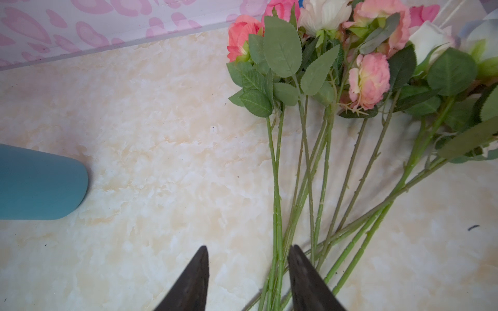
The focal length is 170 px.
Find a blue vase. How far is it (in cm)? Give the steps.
Location: (44, 180)
Endpoints: (43, 219), (44, 152)
Span in pixels = sqrt((44 - 43)^2 + (219 - 152)^2) = 67 px
Real span: about 9.6 cm
Distance from the camera = focal length * real span / span in pixels = 170 * 9.6 / 67 = 24.4 cm
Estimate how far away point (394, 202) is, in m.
0.232
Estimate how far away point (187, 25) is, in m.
0.382
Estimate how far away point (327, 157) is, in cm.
22.8
